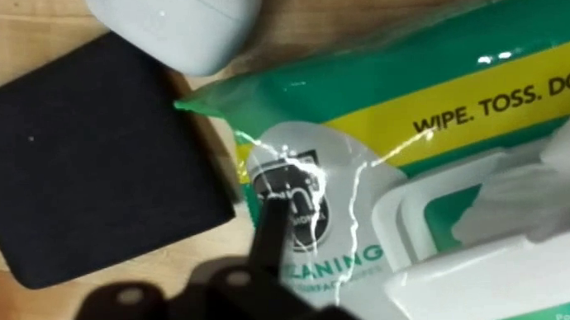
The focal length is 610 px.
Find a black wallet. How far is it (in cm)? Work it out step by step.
Location: (73, 151)
Edge pixels: (34, 71), (127, 258)
Span in the image = sqrt((127 - 34)^2 + (258 - 71)^2) = 209 px
Real span: about 8.9 cm
Distance = focal length * real span / span in the image = 610 * 8.9 / 209 = 26.0 cm
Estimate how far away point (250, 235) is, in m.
0.28
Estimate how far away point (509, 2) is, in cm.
18.6
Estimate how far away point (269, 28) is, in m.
0.24
